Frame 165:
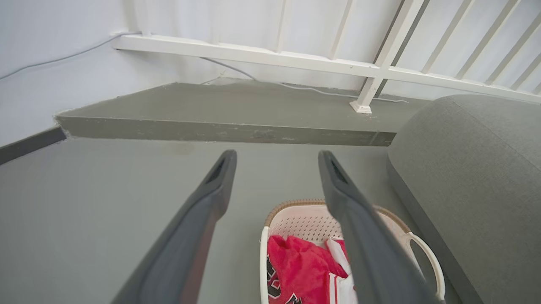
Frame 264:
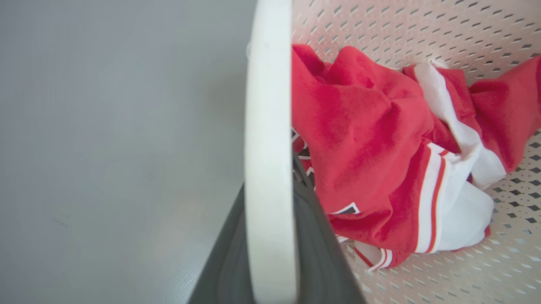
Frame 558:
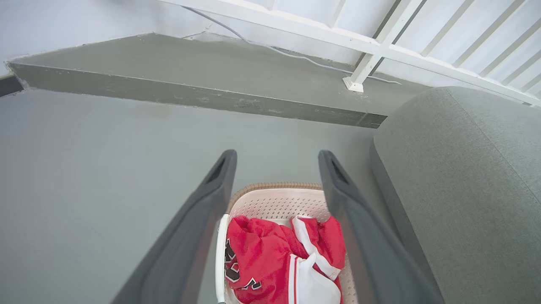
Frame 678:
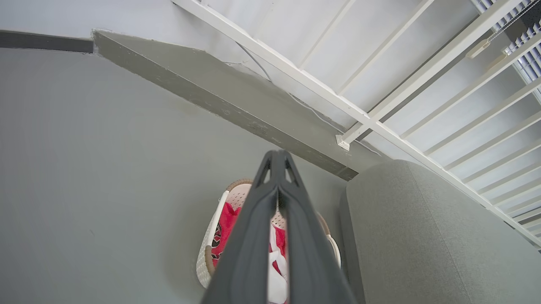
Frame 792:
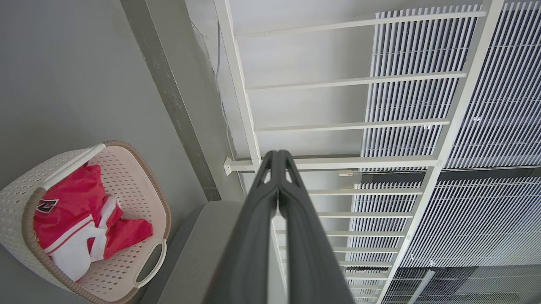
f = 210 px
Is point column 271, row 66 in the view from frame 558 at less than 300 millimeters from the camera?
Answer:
No.
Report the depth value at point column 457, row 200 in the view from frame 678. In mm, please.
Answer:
543 millimeters.
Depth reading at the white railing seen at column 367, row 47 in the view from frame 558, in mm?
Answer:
675 millimeters.
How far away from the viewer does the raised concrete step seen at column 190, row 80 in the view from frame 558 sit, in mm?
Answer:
578 millimeters.
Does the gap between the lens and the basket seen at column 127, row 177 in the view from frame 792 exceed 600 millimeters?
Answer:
No.
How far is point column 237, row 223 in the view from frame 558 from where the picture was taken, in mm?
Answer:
388 millimeters.
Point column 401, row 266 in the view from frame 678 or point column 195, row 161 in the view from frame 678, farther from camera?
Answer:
Point column 195, row 161 in the view from frame 678.
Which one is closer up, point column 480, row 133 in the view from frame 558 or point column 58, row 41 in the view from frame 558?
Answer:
Point column 480, row 133 in the view from frame 558.
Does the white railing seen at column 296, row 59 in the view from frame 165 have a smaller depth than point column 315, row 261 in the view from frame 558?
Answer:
No.
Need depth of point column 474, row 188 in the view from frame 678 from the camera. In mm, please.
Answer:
1142 millimeters.
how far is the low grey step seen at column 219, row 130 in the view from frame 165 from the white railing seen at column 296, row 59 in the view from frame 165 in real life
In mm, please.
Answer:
334 millimeters.
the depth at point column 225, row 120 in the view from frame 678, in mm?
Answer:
770 millimeters.
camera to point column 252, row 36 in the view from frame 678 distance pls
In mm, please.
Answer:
713 millimeters.
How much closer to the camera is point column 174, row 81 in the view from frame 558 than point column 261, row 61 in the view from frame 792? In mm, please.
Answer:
422 millimeters.
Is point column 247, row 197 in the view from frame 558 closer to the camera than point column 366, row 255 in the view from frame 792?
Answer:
Yes.
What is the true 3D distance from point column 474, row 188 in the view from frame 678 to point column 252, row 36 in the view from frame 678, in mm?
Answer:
1457 millimeters.
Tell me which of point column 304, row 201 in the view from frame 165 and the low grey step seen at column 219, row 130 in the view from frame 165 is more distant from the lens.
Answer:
The low grey step seen at column 219, row 130 in the view from frame 165.
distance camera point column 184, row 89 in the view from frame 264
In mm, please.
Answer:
228 millimeters.
